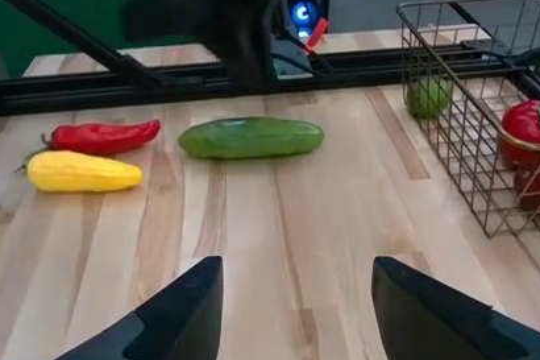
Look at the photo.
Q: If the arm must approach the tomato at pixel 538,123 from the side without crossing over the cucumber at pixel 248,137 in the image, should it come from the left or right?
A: Right.
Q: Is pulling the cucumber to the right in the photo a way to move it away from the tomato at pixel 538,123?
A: No.
